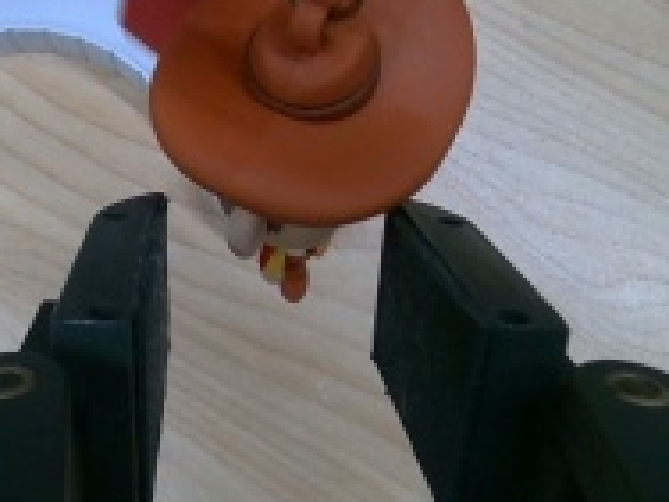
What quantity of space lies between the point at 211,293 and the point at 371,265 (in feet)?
0.152

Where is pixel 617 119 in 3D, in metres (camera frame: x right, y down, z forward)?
(0.081, -0.039, 0.240)

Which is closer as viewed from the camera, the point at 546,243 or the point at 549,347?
the point at 549,347

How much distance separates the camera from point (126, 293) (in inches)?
3.16

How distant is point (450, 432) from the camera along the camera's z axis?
8.6 cm

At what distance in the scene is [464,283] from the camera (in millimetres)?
87

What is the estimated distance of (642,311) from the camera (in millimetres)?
233

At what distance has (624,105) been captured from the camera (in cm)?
24.1

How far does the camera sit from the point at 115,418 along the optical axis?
77mm

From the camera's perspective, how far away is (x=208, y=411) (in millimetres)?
214

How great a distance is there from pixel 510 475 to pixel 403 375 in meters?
0.020

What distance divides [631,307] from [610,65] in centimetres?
7.1

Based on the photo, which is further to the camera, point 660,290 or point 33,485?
point 660,290

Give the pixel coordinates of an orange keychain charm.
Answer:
(314, 76)

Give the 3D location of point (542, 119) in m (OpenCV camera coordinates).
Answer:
(0.060, -0.039, 0.238)

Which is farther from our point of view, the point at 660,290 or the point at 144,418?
the point at 660,290

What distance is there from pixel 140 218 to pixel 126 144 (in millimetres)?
129

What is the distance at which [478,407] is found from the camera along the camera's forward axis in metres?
0.082
